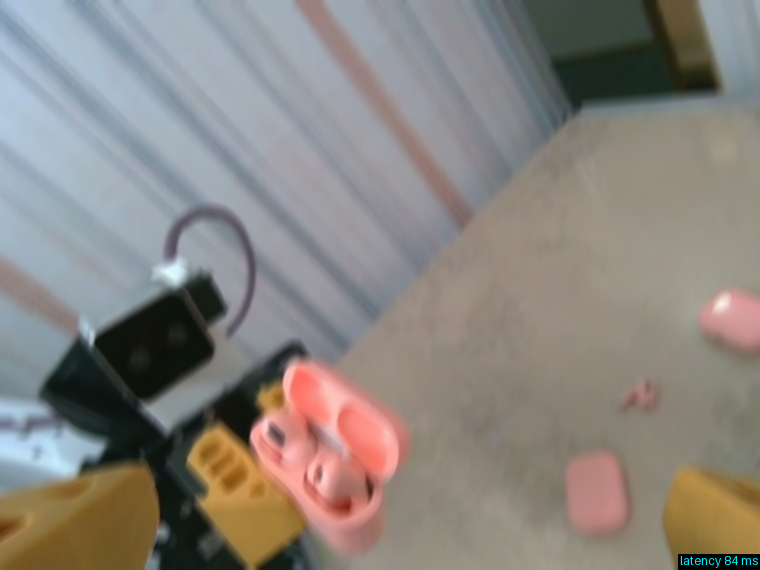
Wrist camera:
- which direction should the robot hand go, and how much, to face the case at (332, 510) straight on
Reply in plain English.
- Roughly 0.025 meters to the left and 0.061 meters down.
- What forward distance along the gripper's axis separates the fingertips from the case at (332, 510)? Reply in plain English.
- 0.048 meters more.
